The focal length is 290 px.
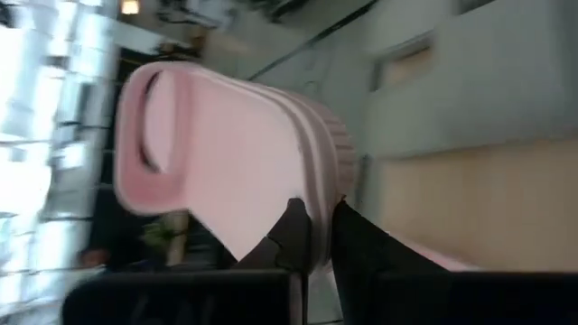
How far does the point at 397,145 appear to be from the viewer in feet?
0.971

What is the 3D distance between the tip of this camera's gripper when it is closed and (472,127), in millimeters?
158

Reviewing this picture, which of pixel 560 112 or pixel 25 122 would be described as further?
pixel 25 122

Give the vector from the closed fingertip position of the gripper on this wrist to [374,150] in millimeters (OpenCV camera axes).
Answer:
(81, -36, 212)

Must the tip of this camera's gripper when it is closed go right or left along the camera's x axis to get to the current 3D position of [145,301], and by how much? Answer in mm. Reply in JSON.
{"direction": "left", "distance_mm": 28}

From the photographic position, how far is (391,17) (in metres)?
0.333

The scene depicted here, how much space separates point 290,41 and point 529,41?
3509 mm

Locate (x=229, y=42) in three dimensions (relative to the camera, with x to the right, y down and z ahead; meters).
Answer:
(-1.002, -2.006, 4.761)

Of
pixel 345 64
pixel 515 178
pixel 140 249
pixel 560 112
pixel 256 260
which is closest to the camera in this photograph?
pixel 256 260

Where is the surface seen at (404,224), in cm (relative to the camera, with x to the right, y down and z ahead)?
(11.9, 6.2, 30.6)

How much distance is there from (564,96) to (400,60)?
0.198 metres

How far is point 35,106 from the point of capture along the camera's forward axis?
3343 millimetres

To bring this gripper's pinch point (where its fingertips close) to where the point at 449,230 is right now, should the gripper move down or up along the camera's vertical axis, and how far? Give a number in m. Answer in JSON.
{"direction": "down", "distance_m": 0.040}

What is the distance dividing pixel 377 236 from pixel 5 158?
458.0cm

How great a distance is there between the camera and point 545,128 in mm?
177

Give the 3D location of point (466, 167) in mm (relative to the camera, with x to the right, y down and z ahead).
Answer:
(156, 2, 258)

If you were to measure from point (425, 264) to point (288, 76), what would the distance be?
10.959 feet

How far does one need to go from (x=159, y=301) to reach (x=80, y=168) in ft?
14.597

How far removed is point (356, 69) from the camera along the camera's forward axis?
84.43 inches

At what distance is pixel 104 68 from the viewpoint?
12.059 ft

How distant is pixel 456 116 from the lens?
0.210 m

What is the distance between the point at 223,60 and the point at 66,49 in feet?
6.832

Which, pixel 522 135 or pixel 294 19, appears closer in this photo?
pixel 522 135

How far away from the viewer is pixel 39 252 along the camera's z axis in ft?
11.269

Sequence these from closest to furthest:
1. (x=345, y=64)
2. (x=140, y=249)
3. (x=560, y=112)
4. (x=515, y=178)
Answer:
(x=560, y=112), (x=515, y=178), (x=345, y=64), (x=140, y=249)

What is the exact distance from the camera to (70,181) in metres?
3.578
